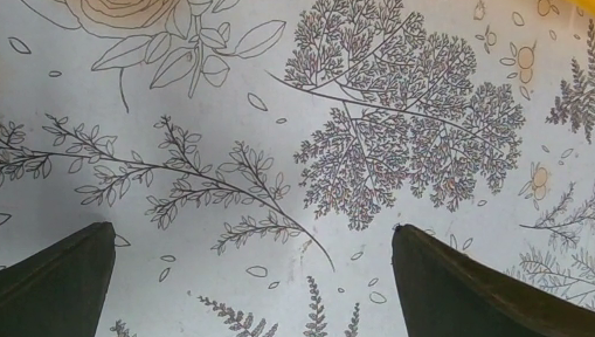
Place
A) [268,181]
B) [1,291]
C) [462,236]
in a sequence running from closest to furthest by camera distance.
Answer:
[1,291] → [268,181] → [462,236]

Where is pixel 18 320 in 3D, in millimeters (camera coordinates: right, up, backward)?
(-50, -27, -86)

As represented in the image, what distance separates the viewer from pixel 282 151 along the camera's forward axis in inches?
6.82

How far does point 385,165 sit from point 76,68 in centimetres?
11.7

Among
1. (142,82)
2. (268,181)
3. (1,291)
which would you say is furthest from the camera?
(268,181)

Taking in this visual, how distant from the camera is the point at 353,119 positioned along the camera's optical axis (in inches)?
7.36

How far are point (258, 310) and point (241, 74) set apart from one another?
0.274 ft

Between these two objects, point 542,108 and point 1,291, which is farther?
point 542,108

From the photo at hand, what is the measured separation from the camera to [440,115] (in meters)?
0.208

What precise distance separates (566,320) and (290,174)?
0.108 m

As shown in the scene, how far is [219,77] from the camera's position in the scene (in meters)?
0.157

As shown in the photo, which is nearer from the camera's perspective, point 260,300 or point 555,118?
point 260,300

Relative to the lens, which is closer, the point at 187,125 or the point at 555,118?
the point at 187,125

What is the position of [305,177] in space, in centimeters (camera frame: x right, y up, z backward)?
(0.3, -0.3, -18.0)

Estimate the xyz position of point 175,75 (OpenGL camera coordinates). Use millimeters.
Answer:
(-37, 28, -150)

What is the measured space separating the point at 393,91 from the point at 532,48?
82 mm

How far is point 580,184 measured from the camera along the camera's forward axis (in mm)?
270

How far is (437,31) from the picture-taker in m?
0.200

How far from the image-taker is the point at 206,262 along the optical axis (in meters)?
0.166

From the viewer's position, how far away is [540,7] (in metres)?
0.229

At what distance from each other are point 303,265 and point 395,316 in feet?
0.186

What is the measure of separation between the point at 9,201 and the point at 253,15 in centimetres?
9.1

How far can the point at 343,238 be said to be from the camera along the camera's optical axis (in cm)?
19.4
